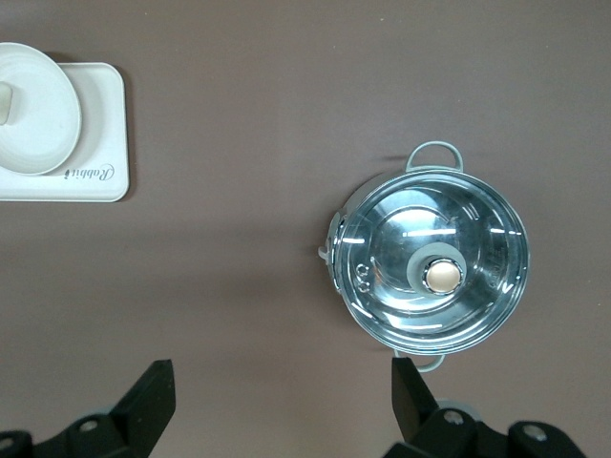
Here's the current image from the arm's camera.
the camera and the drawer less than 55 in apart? No drawer in view, so I can't say.
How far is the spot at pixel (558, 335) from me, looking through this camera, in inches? 23.6 in
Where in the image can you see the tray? (96, 125)
